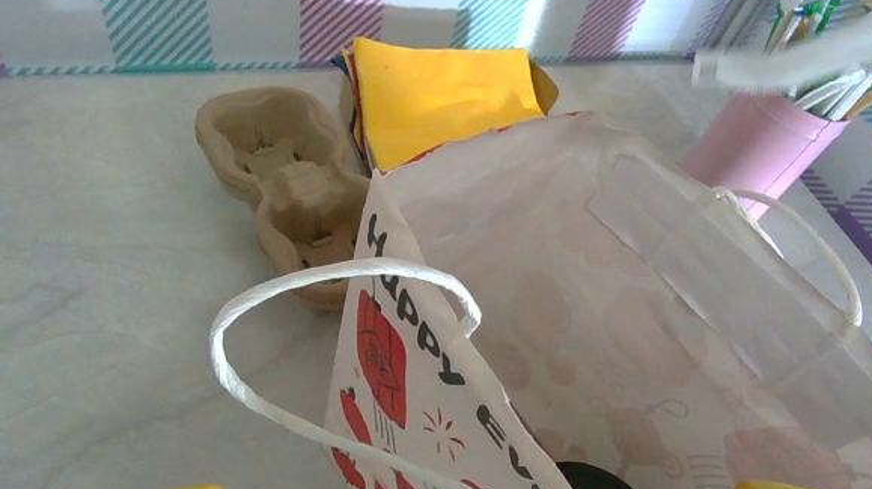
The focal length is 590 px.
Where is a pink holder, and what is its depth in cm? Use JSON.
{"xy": [761, 140], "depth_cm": 55.9}
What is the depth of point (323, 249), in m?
0.474
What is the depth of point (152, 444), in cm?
37.8
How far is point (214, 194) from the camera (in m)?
0.500
